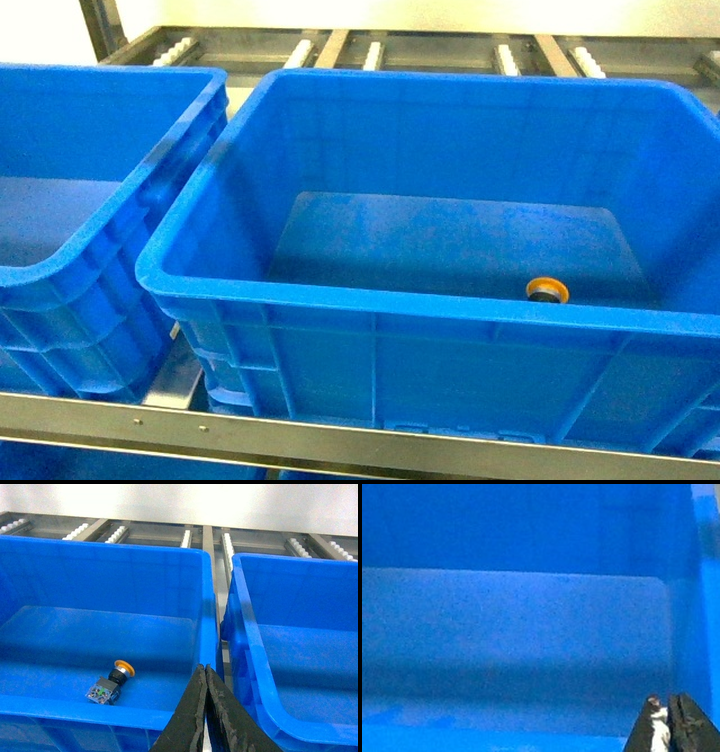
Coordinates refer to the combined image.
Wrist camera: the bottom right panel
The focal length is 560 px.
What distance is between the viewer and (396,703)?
46.2cm

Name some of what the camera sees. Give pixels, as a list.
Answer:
- blue crate (368,735)

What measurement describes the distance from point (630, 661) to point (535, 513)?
0.160 metres

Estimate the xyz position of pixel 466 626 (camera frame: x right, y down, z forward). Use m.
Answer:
(-0.065, 0.007, 0.512)

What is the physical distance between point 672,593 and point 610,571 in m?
0.069

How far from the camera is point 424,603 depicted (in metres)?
0.538

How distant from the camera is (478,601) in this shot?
1.745ft

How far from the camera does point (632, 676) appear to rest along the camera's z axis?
17.73 inches

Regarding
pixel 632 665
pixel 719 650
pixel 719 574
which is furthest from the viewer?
pixel 632 665

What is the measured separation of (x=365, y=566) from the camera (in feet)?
1.906

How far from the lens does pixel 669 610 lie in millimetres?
497

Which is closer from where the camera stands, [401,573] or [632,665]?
[632,665]

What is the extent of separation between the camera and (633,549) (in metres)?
0.514

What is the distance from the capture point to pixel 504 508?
508 mm

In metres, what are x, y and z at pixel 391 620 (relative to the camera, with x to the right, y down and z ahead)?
(-0.133, 0.001, 0.527)

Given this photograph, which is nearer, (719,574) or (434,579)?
(719,574)

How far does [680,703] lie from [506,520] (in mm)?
437

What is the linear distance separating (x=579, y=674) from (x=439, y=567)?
19.5 centimetres
